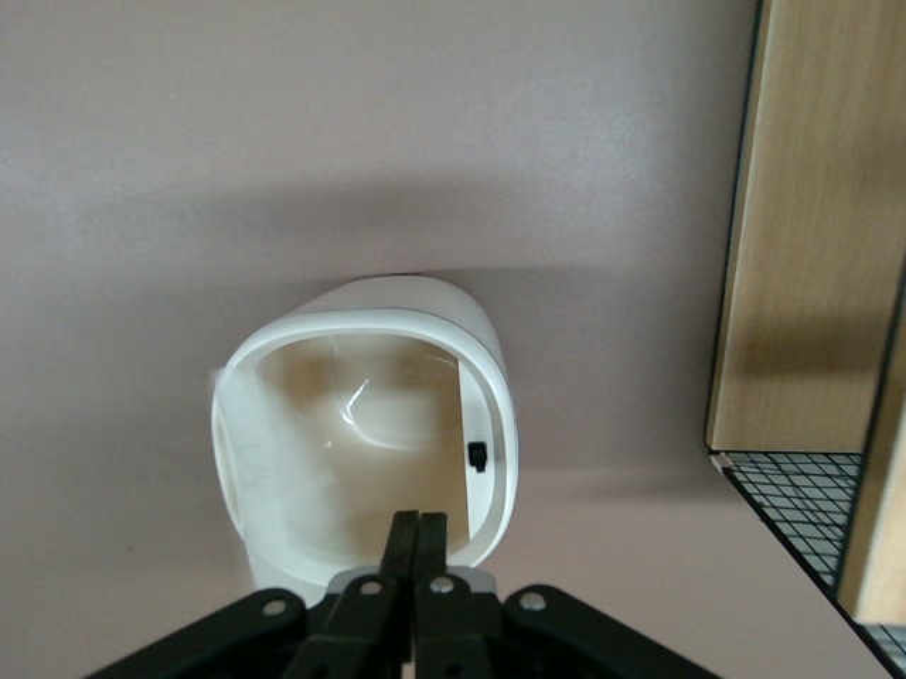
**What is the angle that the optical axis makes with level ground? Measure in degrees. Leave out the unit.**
73

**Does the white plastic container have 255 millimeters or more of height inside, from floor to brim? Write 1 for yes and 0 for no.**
0

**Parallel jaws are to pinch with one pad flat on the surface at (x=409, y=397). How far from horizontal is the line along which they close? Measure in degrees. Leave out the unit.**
89

